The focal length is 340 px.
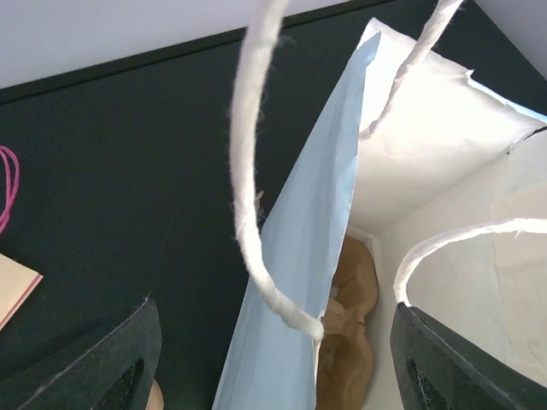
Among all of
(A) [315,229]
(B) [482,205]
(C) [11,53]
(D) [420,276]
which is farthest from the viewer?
(C) [11,53]

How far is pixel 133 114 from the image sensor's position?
413mm

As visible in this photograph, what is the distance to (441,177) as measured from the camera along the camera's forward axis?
232mm

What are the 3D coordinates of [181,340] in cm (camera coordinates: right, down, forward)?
(-9.3, 13.3, 33.2)

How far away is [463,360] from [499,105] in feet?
0.502

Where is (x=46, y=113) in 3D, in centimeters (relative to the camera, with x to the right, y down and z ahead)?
(-27.1, -11.2, 39.4)

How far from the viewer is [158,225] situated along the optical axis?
0.369 metres

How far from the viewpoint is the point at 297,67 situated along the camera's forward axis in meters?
0.489

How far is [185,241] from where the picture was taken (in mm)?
368

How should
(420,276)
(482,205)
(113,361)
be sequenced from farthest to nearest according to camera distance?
(420,276)
(482,205)
(113,361)

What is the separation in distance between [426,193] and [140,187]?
0.298 meters

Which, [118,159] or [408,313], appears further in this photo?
[118,159]

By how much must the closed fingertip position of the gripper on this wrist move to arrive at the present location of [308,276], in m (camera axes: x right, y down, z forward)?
(0.013, -0.006, 0.036)

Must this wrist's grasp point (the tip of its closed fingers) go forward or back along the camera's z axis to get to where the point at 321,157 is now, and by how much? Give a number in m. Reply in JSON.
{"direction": "forward", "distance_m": 0.079}

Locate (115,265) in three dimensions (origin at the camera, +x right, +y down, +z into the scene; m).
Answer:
(-0.165, 0.061, 0.346)

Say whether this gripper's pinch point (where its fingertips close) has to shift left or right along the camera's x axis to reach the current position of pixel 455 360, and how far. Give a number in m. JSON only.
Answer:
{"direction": "right", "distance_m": 0.034}

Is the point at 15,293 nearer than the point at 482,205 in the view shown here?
No

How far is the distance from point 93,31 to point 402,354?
0.476m

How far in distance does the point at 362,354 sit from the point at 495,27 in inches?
25.74

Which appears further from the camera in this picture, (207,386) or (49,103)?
(49,103)

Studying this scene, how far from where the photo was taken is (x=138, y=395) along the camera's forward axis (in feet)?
0.270

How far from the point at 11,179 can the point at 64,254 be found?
104 millimetres

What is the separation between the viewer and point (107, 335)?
0.070 metres

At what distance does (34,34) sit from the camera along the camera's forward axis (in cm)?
37.2

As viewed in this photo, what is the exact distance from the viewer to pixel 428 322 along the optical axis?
79 millimetres

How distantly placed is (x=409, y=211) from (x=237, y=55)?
0.339 metres

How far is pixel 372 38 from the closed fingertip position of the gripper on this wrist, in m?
0.136
